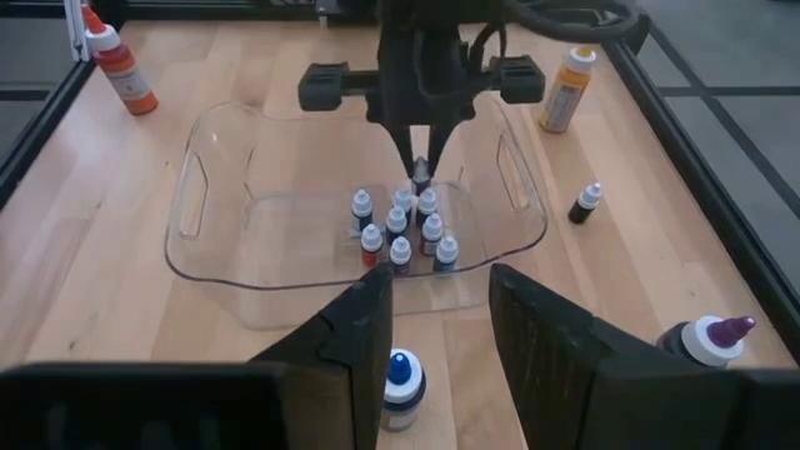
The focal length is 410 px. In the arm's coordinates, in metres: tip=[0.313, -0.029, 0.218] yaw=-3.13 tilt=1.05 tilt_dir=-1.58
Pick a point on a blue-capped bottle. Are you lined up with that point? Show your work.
Blue-capped bottle: pixel (400, 386)
Spot straight below the gripper: below the image
Error right in the image ~ -0.005 m
Error up in the image ~ 0.021 m
Image right, in the arm's axes = (cos(yaw), sin(yaw)) = (cos(-3.13), sin(-3.13)) = (-1.000, -0.012)
Image up, in the arm's axes = (-sin(yaw), cos(yaw)) = (0.012, -1.000)
Move = error right * image right + error up * image up = -0.005 * (-1.000, -0.012) + 0.021 * (0.012, -1.000) = (0.005, -0.021) m
Goal = tip + move = (0.313, -0.029) + (0.005, -0.021) = (0.318, -0.050) m
Distance to move = sqrt(0.005**2 + (-0.021)**2) = 0.022 m
Lined up (within 0.02 m)? 0.022 >= 0.02, so no
